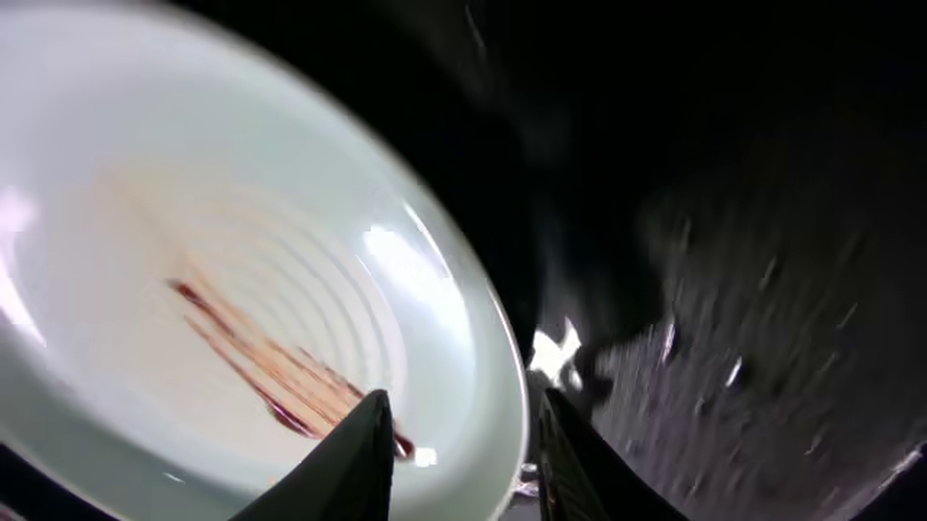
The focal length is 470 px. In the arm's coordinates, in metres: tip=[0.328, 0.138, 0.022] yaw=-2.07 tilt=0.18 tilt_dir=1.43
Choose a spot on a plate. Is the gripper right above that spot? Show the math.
Plate: at (242, 275)
Spot straight below the gripper: (479, 340)
Offset right in the image: about -0.066 m
Offset up in the image: about 0.011 m
Image right, in the arm's axes = (cos(yaw), sin(yaw)) = (cos(-2.07), sin(-2.07)) = (-0.479, -0.878)
Image up, in the arm's axes = (-sin(yaw), cos(yaw)) = (0.878, -0.479)
Move = offset right * image right + offset up * image up = -0.066 * (-0.479, -0.878) + 0.011 * (0.878, -0.479) = (0.041, 0.053) m
Target = tip + move = (0.328, 0.138) + (0.041, 0.053) = (0.369, 0.191) m
Length of the move = sqrt(0.041^2 + 0.053^2) = 0.067 m
Lined up (within 0.02 m)? 0.067 >= 0.02, so no
